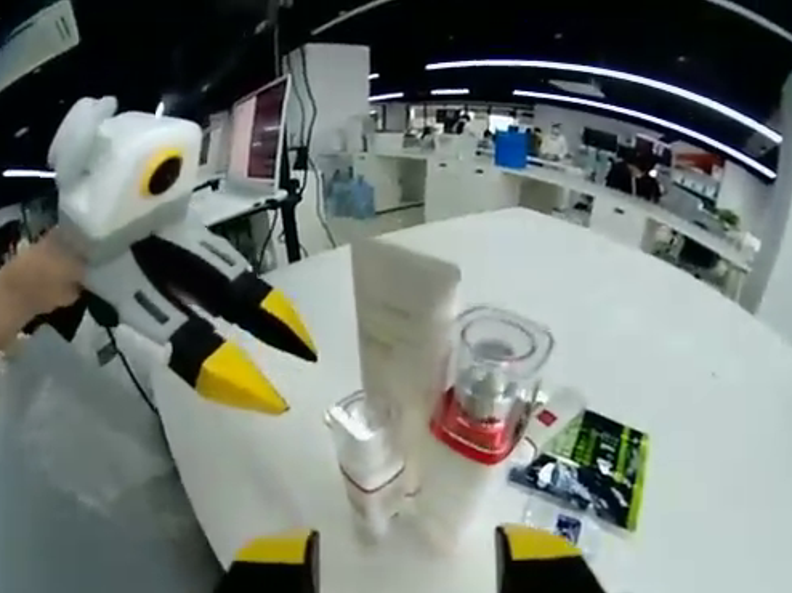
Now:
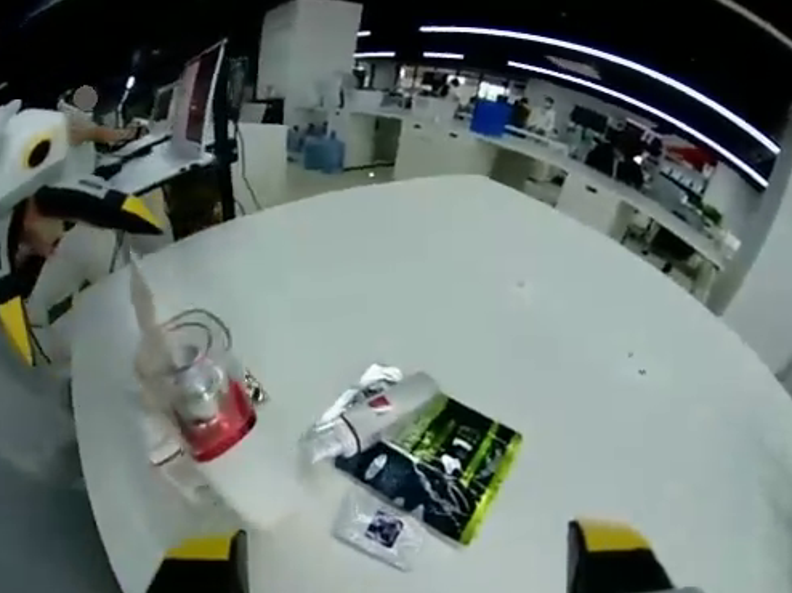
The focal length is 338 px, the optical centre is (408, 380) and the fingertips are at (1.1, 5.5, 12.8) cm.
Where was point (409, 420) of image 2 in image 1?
[563, 431]
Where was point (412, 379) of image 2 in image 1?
[562, 393]
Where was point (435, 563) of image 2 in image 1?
[614, 552]
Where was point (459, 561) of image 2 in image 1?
[629, 548]
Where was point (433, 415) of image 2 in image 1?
[578, 426]
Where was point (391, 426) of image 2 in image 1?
[554, 437]
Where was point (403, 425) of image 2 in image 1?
[558, 436]
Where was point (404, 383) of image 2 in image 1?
[555, 398]
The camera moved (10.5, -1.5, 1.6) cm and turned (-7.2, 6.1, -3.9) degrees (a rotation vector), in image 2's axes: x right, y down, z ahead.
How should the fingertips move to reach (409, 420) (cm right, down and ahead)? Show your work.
Match in image 1: (563, 431)
Lens distortion: too large to triangulate
Depth ≈ 27.7 cm
Right of the camera = (x - centre x) · depth / focal length = (409 - 408) · 27.7 / 338 = 0.1 cm
Down from the camera = (y - centre y) · depth / focal length = (420 - 380) · 27.7 / 338 = 3.3 cm
Offset = (right, down, depth) - fingertips = (0.1, 3.3, 27.7) - (1.1, 5.5, 12.8) = (-1.0, -2.2, 14.9) cm
Between the fingers? no
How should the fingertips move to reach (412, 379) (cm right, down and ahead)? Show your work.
Match in image 1: (562, 393)
Lens distortion: too large to triangulate
Depth ≈ 28.2 cm
Right of the camera = (x - centre x) · depth / focal length = (412 - 408) · 28.2 / 338 = 0.3 cm
Down from the camera = (y - centre y) · depth / focal length = (379 - 380) · 28.2 / 338 = -0.1 cm
Offset = (right, down, depth) - fingertips = (0.3, -0.1, 28.2) - (1.1, 5.5, 12.8) = (-0.8, -5.6, 15.4) cm
Between the fingers? no
